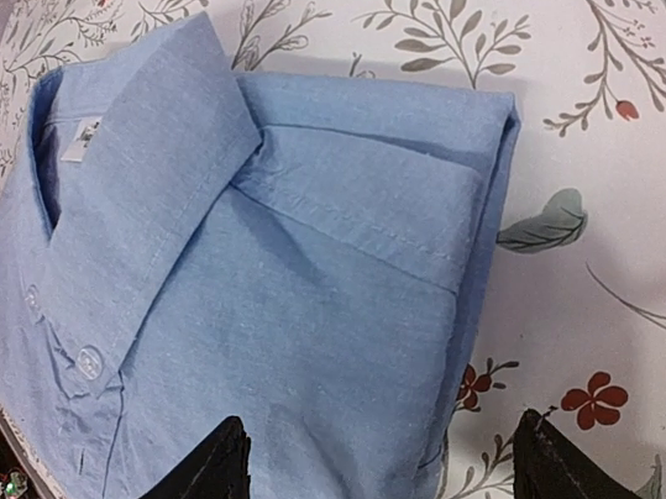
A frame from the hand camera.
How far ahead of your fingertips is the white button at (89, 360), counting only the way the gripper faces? 30 mm
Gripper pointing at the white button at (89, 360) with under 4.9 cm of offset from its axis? no
